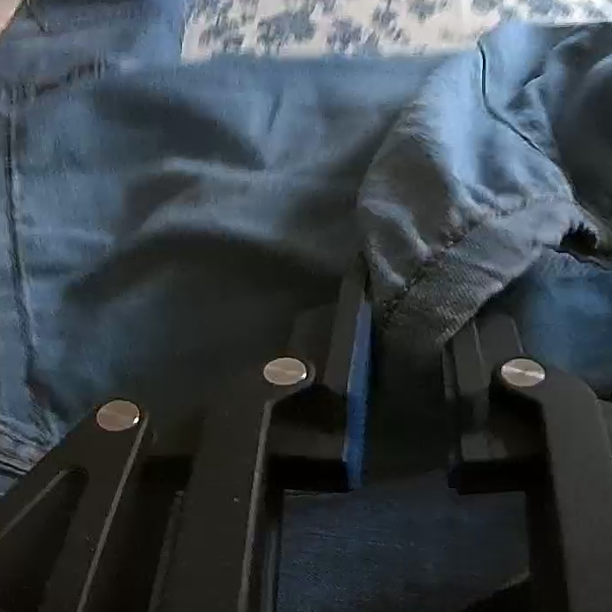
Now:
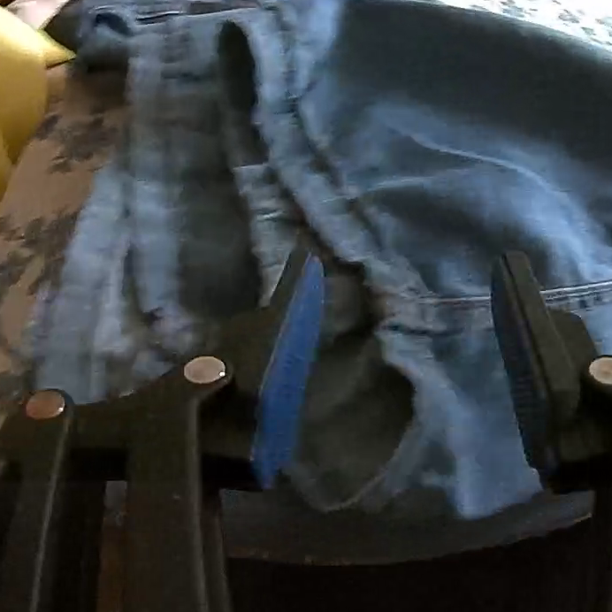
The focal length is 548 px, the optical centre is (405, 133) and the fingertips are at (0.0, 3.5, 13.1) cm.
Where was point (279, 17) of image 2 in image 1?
[95, 91]
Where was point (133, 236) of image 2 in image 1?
out of view
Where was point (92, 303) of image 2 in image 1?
out of view
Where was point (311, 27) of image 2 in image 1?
[123, 99]
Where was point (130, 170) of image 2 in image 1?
out of view
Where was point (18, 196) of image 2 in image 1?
out of view
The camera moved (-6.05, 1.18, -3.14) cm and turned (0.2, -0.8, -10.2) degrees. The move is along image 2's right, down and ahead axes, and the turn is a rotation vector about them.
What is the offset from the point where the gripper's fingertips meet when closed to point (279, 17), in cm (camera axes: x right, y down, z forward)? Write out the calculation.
Same point in image 1: (95, 91)
Lens distortion: too large to triangulate
Depth: about 22.4 cm
Right of the camera: about -5.4 cm
Down from the camera: about -4.9 cm
From the fingertips = (right, down, depth) - fingertips = (-5.4, -4.9, 22.4) - (0.0, 3.5, 13.1) = (-5.4, -8.4, 9.3) cm
Would closing now pinch that exact spot? no
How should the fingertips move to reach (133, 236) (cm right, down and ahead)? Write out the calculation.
Same point in image 1: out of view, so can't triangulate
Depth: about 16.6 cm
Right of the camera: about -9.2 cm
Down from the camera: about 3.5 cm
From the fingertips = (right, down, depth) - fingertips = (-9.2, 3.5, 16.6) - (0.0, 3.5, 13.1) = (-9.2, 0.0, 3.5) cm
Would closing now pinch that exact spot? no
